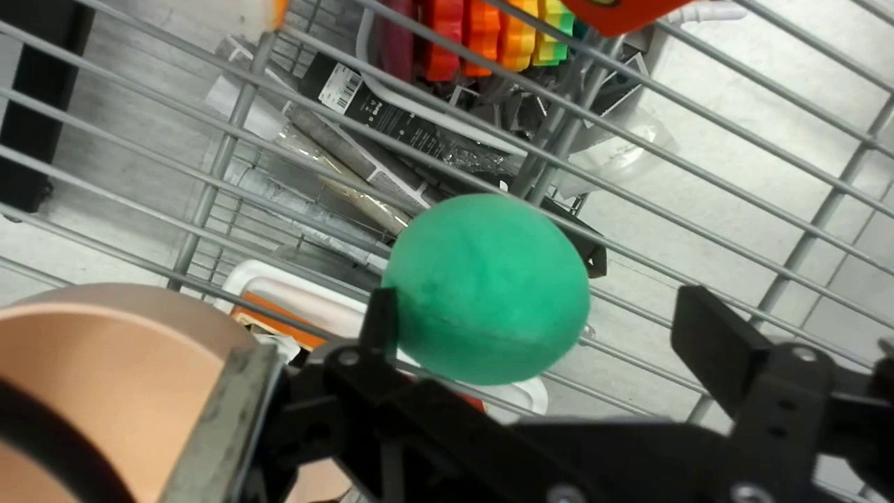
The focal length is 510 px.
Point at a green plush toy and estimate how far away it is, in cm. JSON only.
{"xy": [485, 273], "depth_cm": 15.9}
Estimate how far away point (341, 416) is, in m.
0.113
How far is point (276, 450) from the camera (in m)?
0.089
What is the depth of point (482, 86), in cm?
61.6
